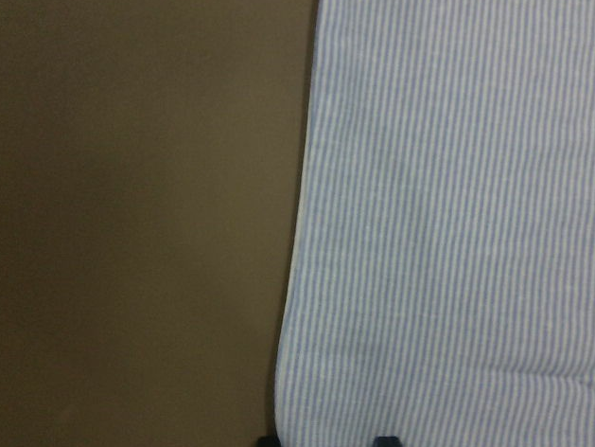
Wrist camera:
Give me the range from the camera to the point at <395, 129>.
5.9 inches
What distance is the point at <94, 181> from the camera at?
6.0 inches
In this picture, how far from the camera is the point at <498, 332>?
5.8 inches
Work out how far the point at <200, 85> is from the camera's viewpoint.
6.0 inches
